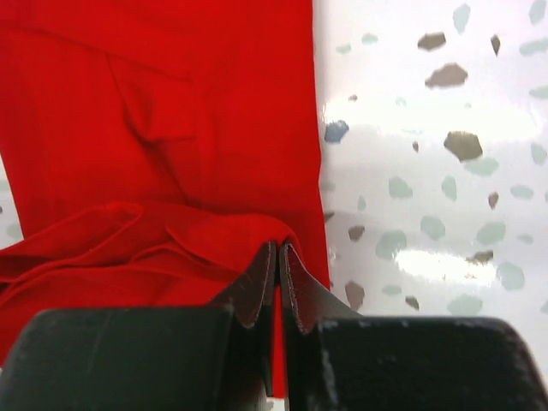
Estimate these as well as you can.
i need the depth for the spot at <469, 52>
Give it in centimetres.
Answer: 17.7 centimetres.
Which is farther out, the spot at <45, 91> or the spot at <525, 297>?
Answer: The spot at <45, 91>.
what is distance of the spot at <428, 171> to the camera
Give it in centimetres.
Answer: 19.3 centimetres.
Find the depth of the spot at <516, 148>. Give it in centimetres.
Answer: 18.1 centimetres.
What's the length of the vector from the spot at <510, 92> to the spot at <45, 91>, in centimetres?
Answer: 28.6 centimetres.
